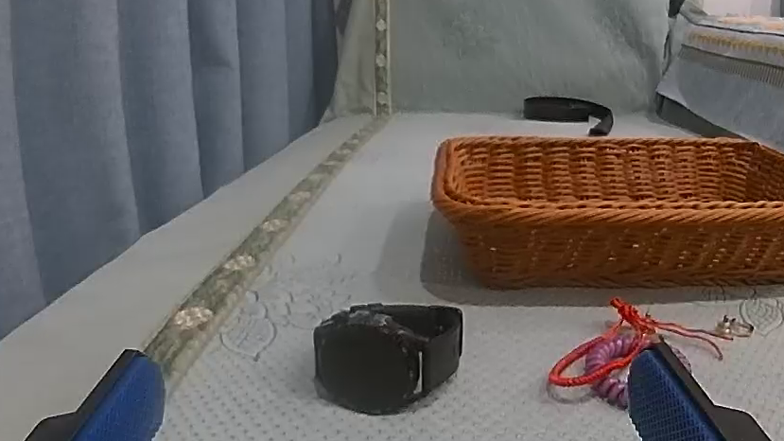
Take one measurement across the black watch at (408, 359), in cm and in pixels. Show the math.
Real span ≈ 6.6 cm
Edge pixels: (314, 359), (460, 359)
Span in the image = 460 - 314 = 146 px
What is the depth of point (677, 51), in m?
1.176
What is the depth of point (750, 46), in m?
0.849
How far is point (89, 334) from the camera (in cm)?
32.3
